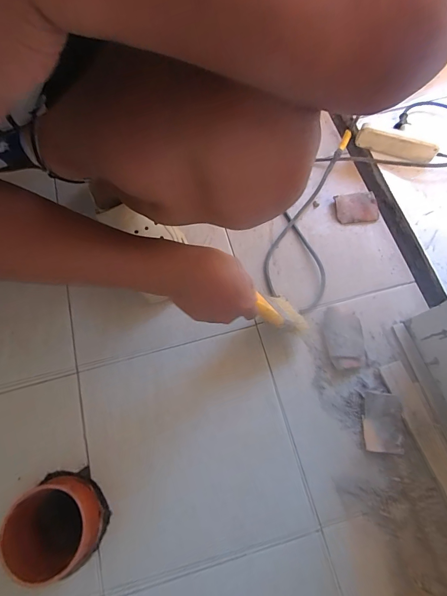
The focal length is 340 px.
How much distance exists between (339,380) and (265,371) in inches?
4.52

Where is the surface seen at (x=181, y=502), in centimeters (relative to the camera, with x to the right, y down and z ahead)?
(-5.8, 28.1, 47.7)

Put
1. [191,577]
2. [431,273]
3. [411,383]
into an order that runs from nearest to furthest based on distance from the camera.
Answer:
[191,577] → [411,383] → [431,273]

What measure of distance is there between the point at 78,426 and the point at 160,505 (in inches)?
6.44

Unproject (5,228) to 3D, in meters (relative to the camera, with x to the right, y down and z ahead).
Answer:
(-0.182, -0.058, 0.277)

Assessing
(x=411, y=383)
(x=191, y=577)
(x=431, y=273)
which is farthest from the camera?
(x=431, y=273)

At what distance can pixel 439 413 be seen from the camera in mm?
507

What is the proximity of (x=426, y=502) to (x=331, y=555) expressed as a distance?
14.5cm

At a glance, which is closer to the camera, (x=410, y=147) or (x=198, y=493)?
(x=198, y=493)

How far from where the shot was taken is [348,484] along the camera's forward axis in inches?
19.31

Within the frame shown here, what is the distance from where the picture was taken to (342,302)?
578 mm

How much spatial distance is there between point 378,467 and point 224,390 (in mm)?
241

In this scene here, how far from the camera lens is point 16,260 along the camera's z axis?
285mm

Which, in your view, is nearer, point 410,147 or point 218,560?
point 218,560

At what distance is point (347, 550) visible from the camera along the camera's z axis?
1.518ft

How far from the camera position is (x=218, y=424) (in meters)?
0.517

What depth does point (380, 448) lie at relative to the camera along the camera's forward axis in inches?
19.65

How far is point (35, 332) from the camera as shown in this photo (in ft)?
1.828

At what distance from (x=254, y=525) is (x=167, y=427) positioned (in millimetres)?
174

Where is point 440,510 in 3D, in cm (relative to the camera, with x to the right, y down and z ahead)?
(28.8, 28.2, 46.6)

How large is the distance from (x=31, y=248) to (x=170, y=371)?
0.308 m

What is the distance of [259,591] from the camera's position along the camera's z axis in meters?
0.444

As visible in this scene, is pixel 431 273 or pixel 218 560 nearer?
pixel 218 560
